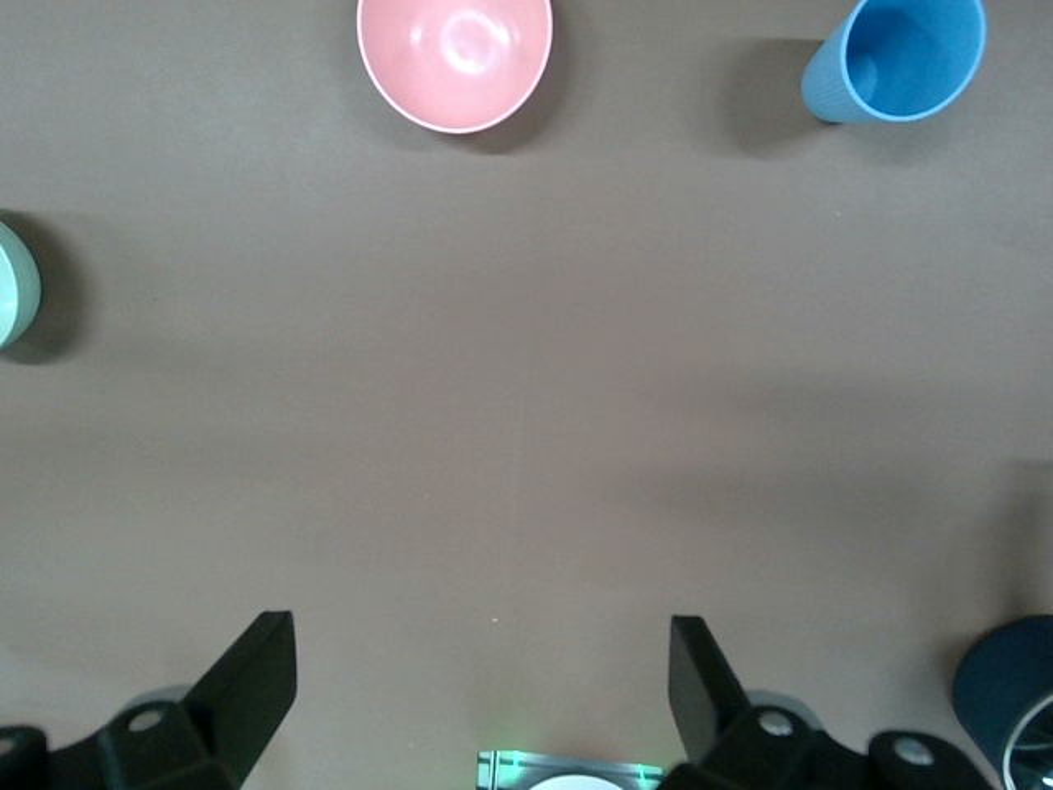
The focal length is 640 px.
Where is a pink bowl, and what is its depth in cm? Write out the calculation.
Position in the image: (456, 56)
Edges: (366, 67), (545, 67)
Size in pixels = 545 − 366 = 179 px
Physical size ≈ 12.6 cm
Distance from the camera = focal length × physical size / size in pixels = 640 × 12.6 / 179 = 45.1 cm
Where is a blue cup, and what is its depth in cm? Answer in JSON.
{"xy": [897, 63], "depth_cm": 44.6}
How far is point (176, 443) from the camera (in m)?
0.588
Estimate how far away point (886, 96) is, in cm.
45.7
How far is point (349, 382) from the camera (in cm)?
56.2
